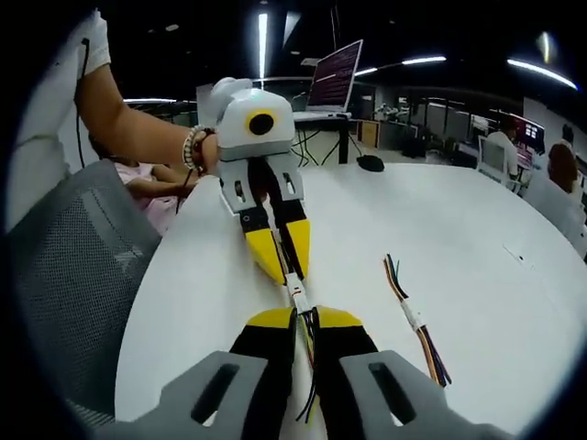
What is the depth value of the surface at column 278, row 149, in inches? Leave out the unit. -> 7.3
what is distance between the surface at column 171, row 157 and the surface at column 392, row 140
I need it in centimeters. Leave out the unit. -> 489.4
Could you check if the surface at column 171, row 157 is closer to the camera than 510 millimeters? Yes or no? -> yes
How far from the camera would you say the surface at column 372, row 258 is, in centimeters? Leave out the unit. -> 21.6
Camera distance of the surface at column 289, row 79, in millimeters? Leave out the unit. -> 4131
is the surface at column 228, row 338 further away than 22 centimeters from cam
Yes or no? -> no
